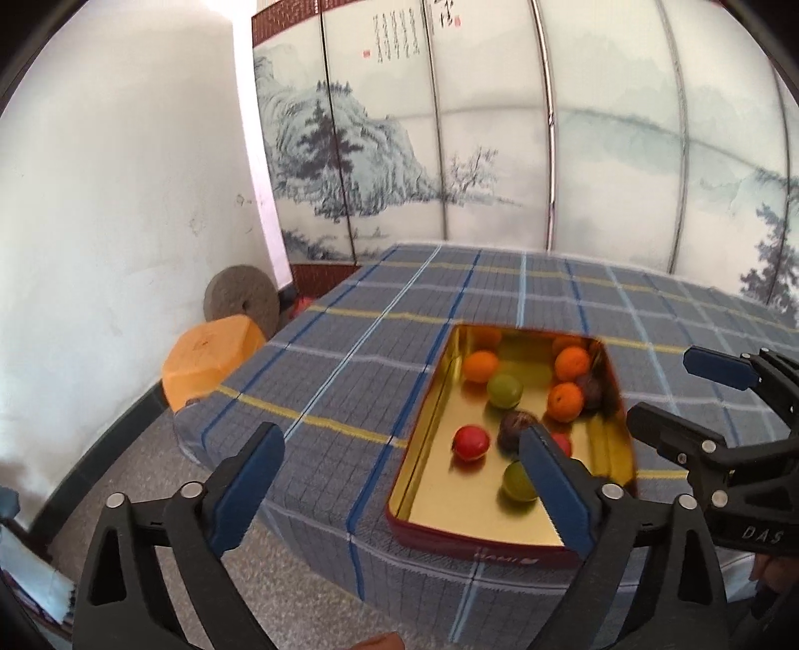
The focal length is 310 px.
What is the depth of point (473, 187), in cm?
106.6
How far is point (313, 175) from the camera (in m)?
1.349
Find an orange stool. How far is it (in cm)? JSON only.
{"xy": [214, 348], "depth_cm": 74.0}
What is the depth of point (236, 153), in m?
1.284
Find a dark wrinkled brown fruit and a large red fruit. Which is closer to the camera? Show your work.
Dark wrinkled brown fruit: pixel (589, 384), depth ≈ 26.6 cm
Large red fruit: pixel (473, 441), depth ≈ 23.5 cm
Compare the depths: 23.5 < 26.6
Answer: large red fruit
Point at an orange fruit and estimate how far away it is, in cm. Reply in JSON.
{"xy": [564, 402], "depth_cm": 25.2}
